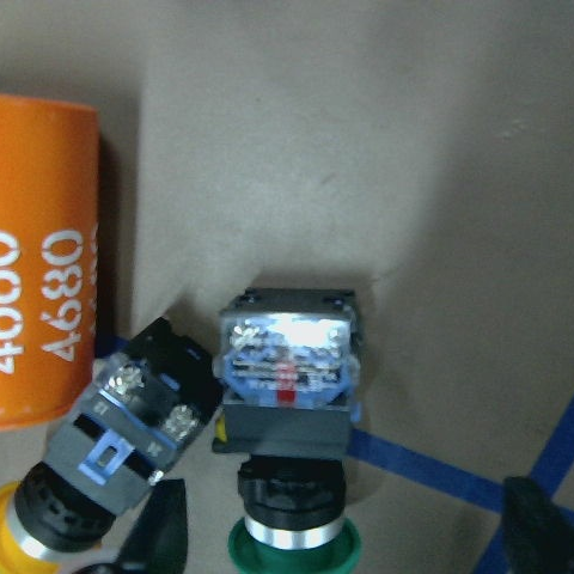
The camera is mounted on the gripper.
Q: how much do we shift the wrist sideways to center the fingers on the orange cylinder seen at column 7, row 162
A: 7.8 centimeters left
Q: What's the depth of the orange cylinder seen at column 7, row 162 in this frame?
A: 12.2 centimeters
